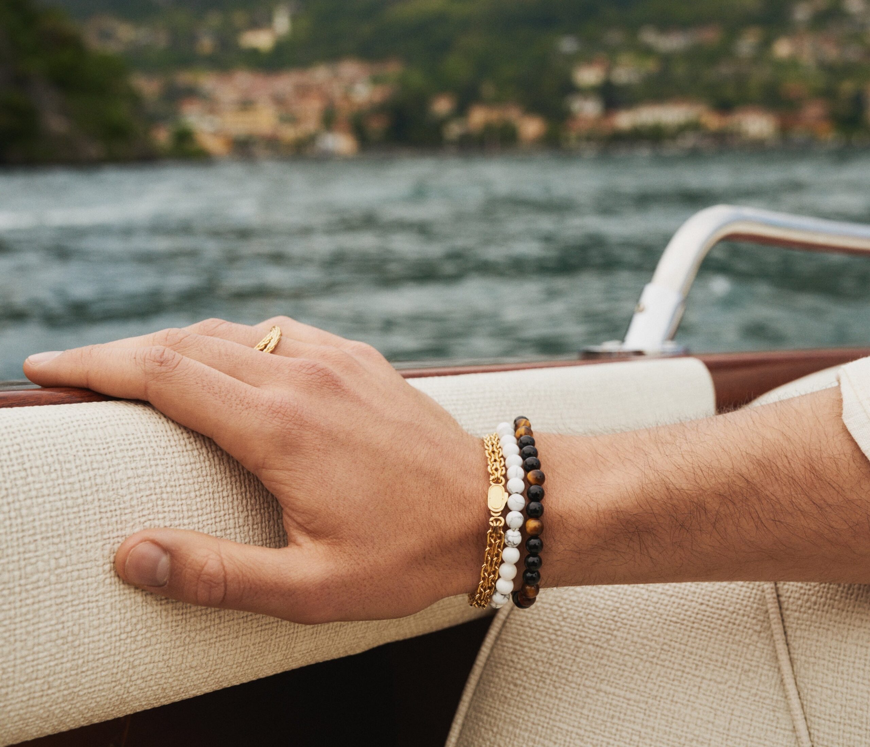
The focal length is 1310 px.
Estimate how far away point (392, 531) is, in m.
0.448
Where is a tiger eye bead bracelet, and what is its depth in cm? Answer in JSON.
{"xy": [532, 514], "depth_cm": 46.4}
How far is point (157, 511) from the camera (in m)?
0.433
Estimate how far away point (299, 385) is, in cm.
45.5
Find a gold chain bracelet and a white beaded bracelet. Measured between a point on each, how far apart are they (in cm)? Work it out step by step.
Gold chain bracelet: pixel (494, 524), depth ≈ 46.4 cm
White beaded bracelet: pixel (511, 517), depth ≈ 46.1 cm
Difference in the image plane ≈ 0.6 cm
Depth difference = 46.4 - 46.1 = 0.3 cm
Straight-line distance = √(difference in the image plane² + depth difference²) = √(0.6² + 0.3²) = 0.7 cm
